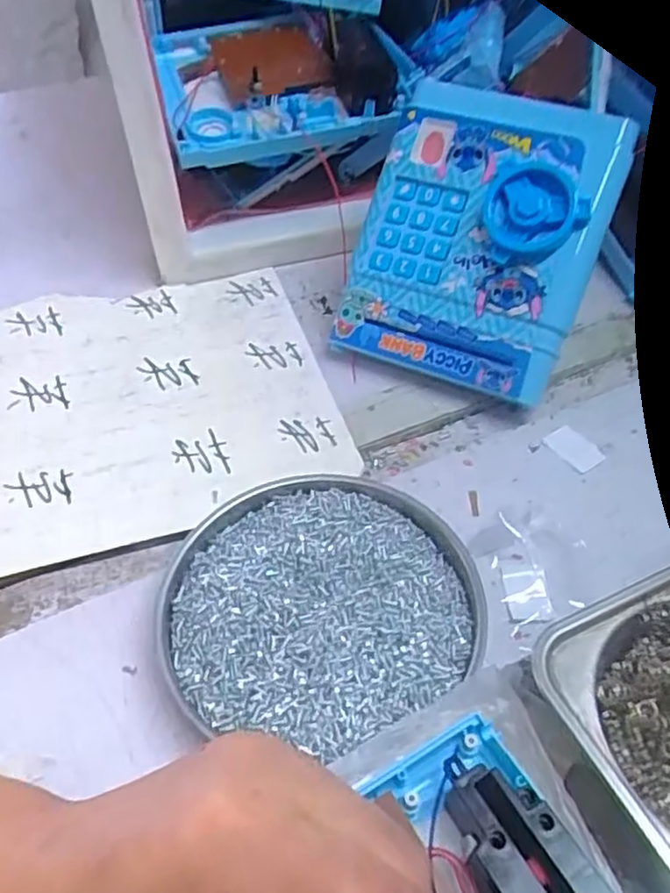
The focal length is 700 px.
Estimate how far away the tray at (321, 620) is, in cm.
30.9
